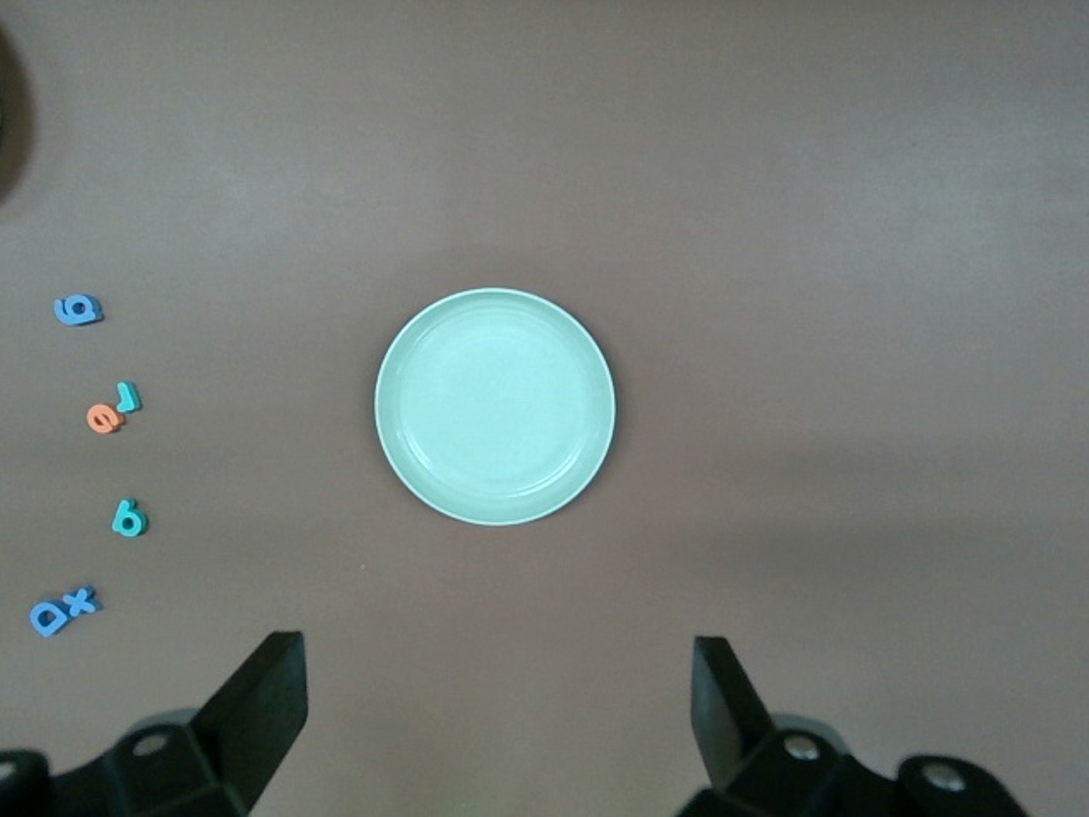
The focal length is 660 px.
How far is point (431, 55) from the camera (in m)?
0.521
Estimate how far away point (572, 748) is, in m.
0.626
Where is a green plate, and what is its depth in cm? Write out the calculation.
Location: (494, 395)
Endpoints: (376, 407), (615, 407)
Apparent span = 615 − 376 = 239 px
Physical span ≈ 19.8 cm
Depth = focal length × physical span ÷ apparent span = 660 × 19.8 ÷ 239 = 54.7 cm
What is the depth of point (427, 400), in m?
0.563
